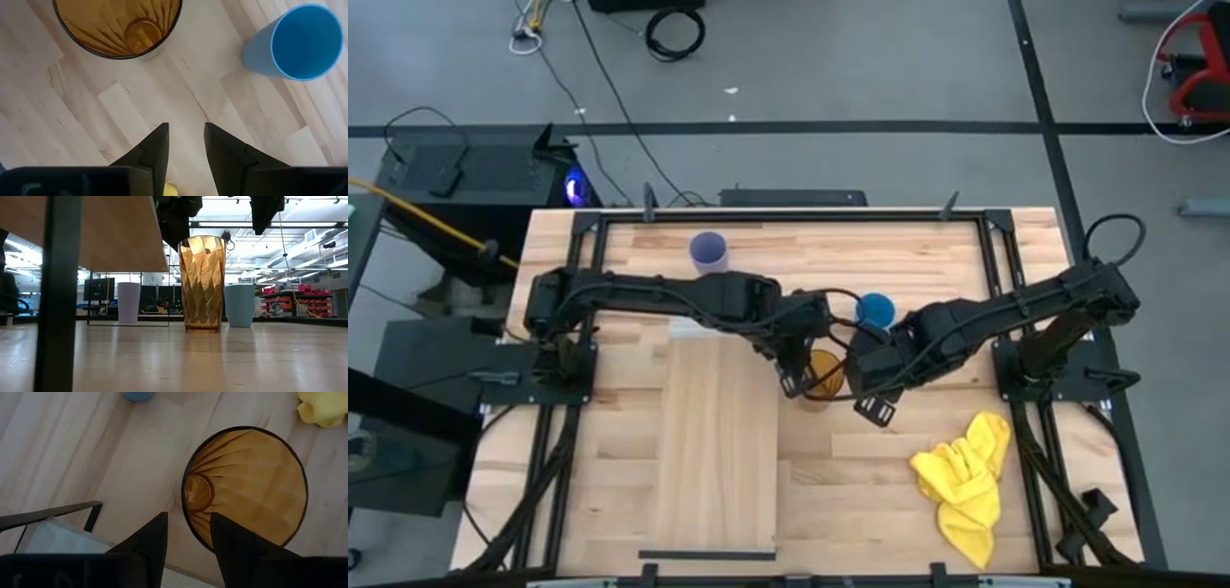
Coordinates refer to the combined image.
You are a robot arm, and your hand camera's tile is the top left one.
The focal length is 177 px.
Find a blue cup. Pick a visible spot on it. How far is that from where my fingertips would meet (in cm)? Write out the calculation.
Where the fingertips would meet: at (189, 129), depth ≈ 10.9 cm
Blue cup: at (297, 44), depth ≈ 23.7 cm
Forward = object depth − fingertip depth = 23.7 − 10.9 = 12.8 cm
Right of the fingertips ≈ 15.9 cm
Down from the fingertips ≈ -9.3 cm
Distance = √(forward² + right² + down²) = √(12.8² + 15.9² + (-9.3)²) = 22.4 cm
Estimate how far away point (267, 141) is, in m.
0.304
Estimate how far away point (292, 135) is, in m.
0.304
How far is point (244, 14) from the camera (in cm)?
27.7
